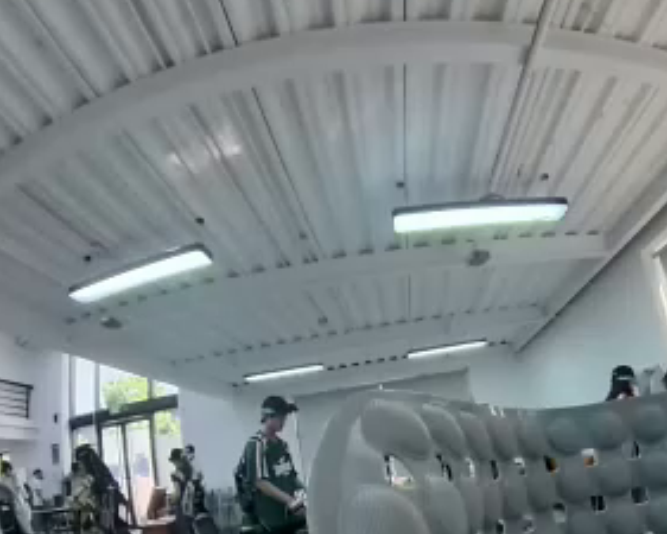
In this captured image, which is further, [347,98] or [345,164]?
[345,164]

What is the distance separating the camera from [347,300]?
411.2 cm

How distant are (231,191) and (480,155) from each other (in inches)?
62.07

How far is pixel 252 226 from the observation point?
9.290ft

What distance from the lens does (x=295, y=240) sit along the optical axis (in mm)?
3021

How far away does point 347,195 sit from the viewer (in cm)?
262.4

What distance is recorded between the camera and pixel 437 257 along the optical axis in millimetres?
3097

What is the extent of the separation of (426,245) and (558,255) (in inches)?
48.52

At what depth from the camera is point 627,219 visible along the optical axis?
2.590 meters

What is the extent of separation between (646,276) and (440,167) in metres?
2.191

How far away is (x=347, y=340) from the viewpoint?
15.924 ft

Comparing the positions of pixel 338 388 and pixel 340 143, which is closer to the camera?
pixel 340 143

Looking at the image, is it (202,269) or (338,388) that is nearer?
(202,269)

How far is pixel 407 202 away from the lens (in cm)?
269.5

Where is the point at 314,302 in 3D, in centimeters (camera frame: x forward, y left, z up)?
(406.3, 20.8, -37.6)

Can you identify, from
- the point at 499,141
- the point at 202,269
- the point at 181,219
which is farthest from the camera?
the point at 202,269

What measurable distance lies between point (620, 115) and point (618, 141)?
24.1cm

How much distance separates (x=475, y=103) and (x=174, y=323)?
11.694 feet

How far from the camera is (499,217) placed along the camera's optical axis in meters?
2.248

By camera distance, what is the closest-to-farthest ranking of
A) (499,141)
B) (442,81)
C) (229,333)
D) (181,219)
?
(442,81)
(499,141)
(181,219)
(229,333)

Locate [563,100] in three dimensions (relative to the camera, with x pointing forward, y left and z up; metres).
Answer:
(1.870, -1.218, 1.072)

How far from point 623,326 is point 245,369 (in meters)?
4.751

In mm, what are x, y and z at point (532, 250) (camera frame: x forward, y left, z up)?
(2974, -1731, 243)
